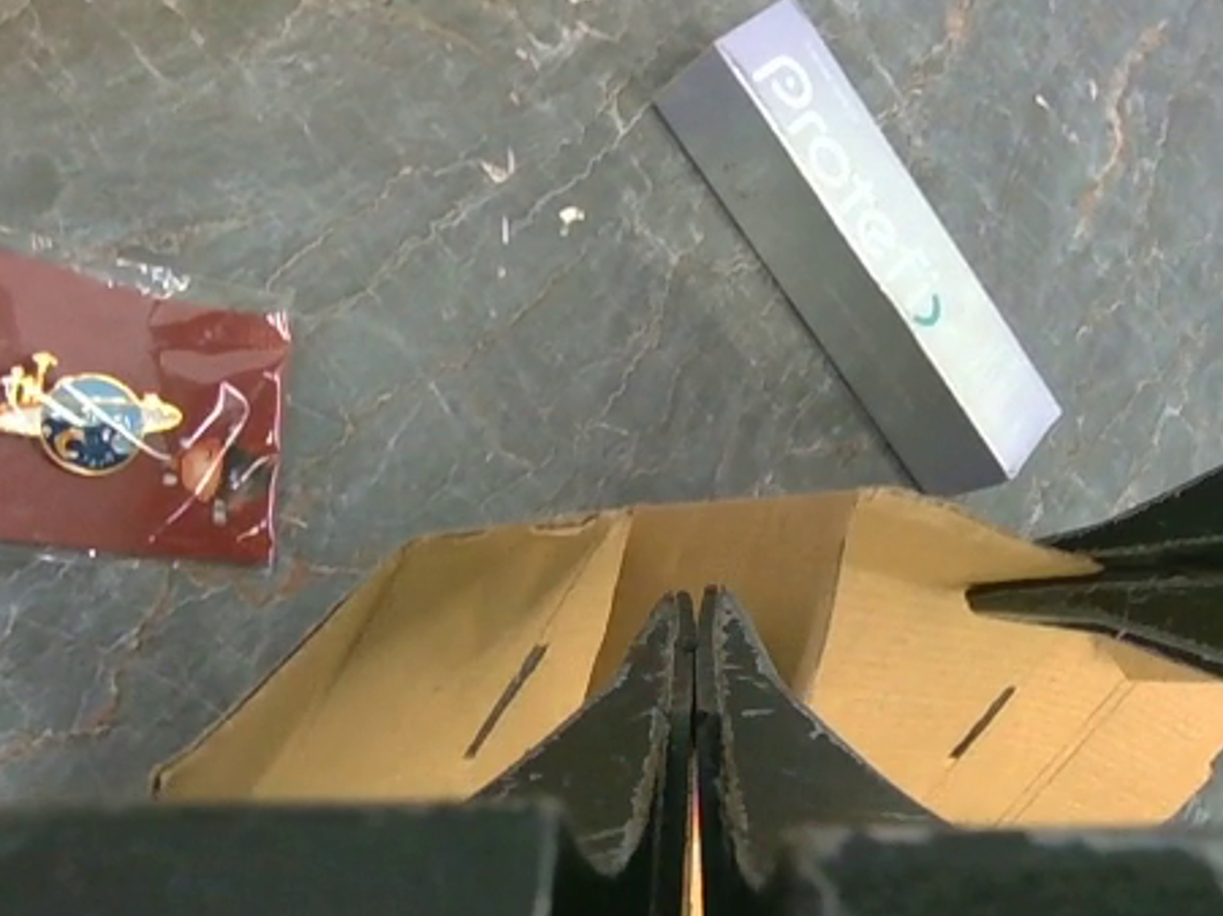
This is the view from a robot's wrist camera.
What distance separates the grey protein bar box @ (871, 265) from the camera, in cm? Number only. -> 33.4
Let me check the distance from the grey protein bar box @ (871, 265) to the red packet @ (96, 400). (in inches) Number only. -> 8.5
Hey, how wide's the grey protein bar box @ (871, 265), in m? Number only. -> 0.056
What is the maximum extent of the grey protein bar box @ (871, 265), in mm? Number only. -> 164
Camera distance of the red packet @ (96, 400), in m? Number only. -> 0.226
